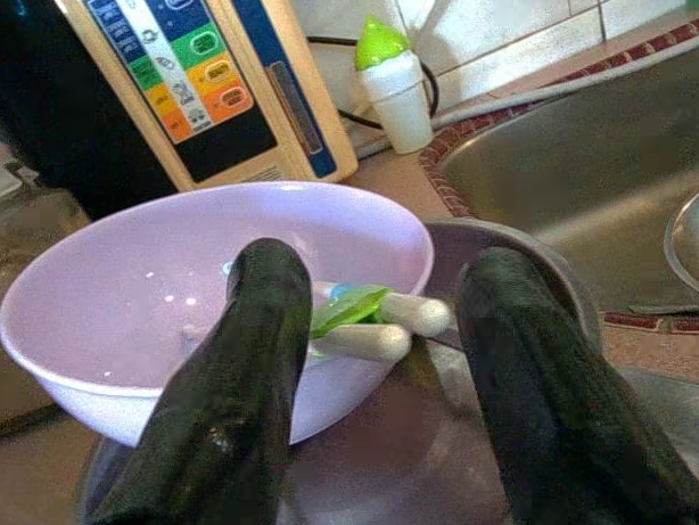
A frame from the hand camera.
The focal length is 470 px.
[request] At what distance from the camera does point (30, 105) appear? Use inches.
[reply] 12.7 inches
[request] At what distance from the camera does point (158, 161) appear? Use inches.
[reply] 13.5 inches
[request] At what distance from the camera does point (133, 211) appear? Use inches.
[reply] 8.9 inches
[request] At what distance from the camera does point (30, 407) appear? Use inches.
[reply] 10.3 inches
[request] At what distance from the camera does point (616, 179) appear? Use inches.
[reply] 17.5 inches
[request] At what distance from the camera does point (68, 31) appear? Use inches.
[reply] 11.9 inches
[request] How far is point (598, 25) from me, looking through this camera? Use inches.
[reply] 18.9 inches
